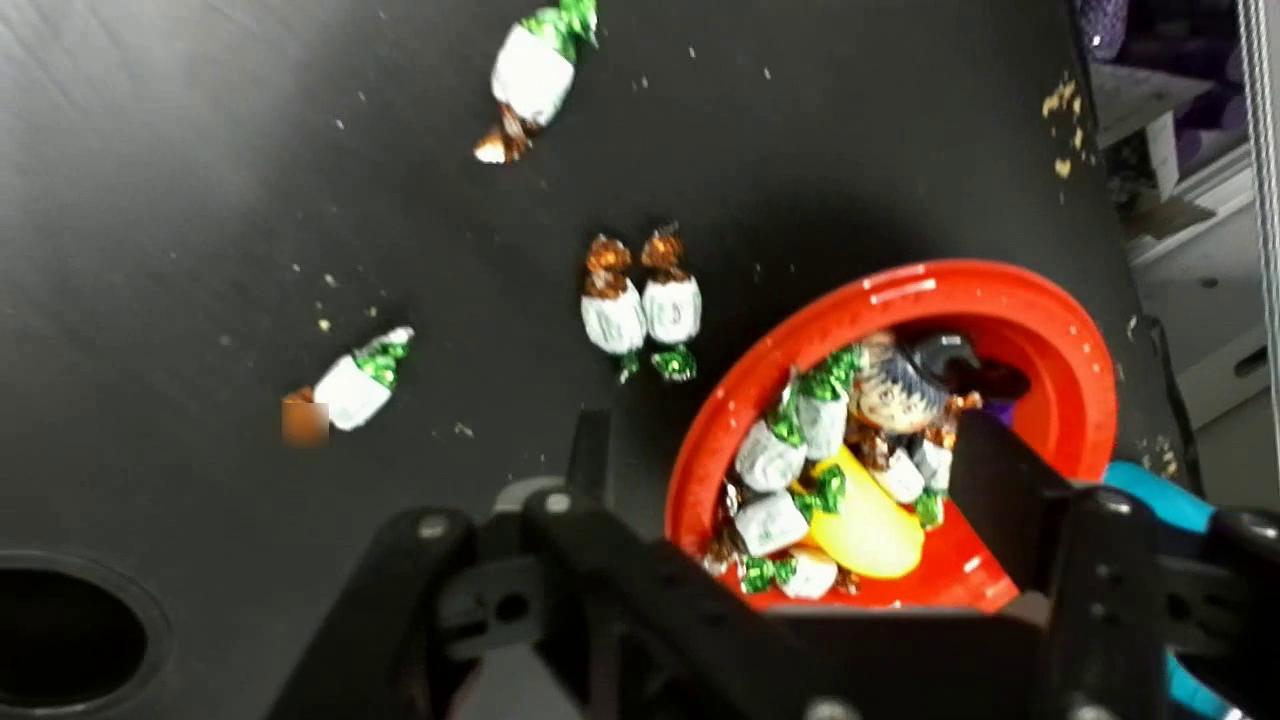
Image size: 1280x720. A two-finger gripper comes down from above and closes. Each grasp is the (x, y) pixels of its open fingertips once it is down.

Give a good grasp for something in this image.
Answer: [[281, 312], [433, 435]]

